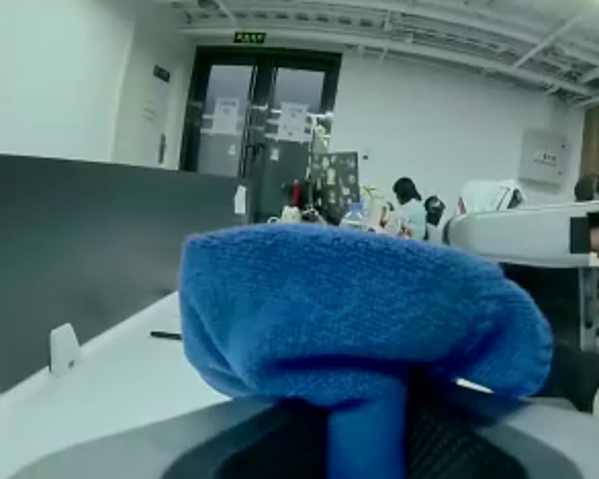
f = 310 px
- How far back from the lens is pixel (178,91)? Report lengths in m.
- Approximately 3.593 meters.
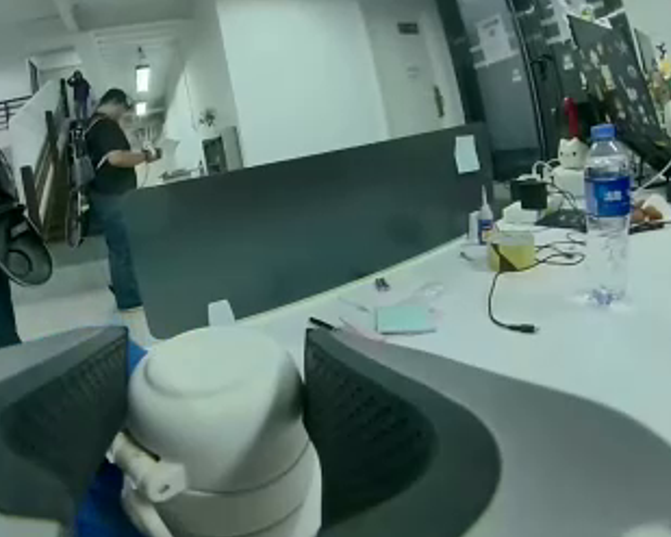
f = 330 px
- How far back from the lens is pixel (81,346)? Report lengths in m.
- Approximately 0.063 meters.
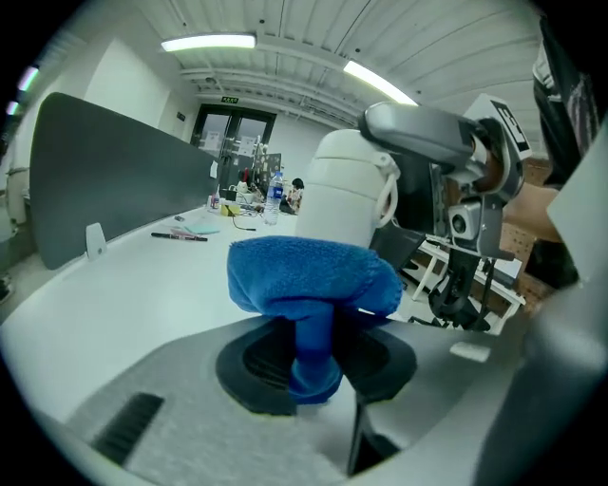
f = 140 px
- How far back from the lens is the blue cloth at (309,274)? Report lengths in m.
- Approximately 0.081 meters.
